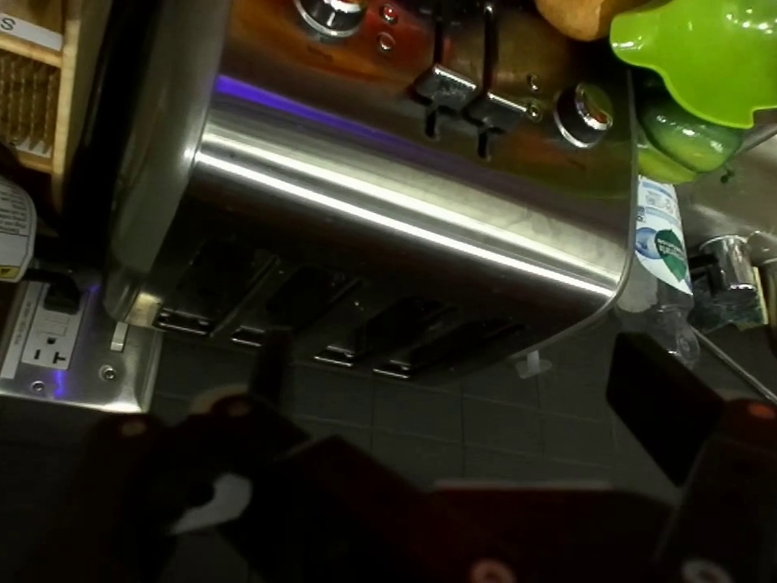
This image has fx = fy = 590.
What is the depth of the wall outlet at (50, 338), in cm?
44.2
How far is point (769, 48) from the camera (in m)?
0.376
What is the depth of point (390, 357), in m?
0.454
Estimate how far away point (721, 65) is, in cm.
36.1
